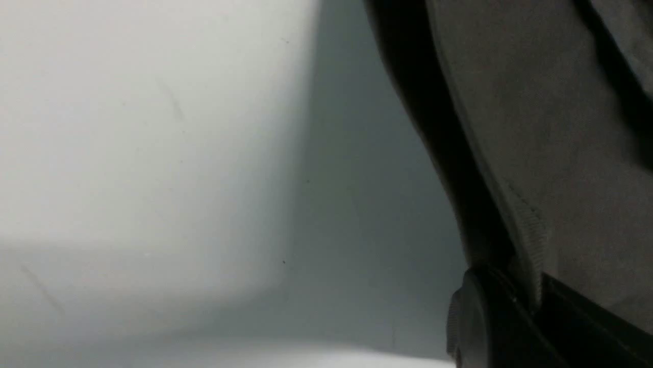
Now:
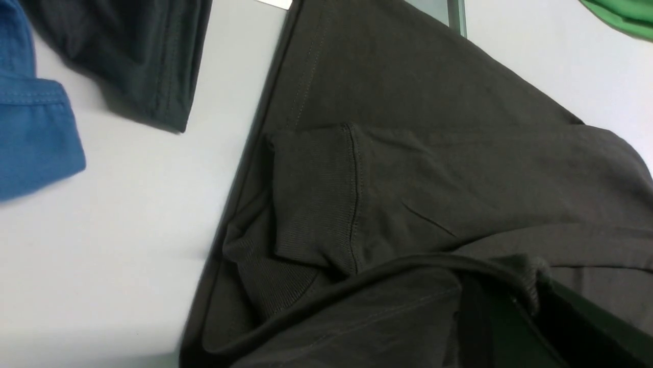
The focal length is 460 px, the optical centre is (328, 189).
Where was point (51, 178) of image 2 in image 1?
out of view
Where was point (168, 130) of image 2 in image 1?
out of view
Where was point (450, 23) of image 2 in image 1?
out of view
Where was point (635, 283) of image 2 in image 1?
out of view
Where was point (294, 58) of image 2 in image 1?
out of view
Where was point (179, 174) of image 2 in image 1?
out of view
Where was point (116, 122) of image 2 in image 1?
out of view
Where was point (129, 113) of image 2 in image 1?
out of view
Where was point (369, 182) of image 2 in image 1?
out of view
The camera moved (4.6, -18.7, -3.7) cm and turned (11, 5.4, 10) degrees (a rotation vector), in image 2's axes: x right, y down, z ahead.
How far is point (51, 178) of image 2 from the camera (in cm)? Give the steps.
In image 1: out of view, so can't triangulate
Depth by eye ≈ 20.3 cm
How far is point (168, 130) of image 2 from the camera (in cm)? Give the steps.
In image 1: out of view, so can't triangulate
Depth by eye ≈ 25.7 cm
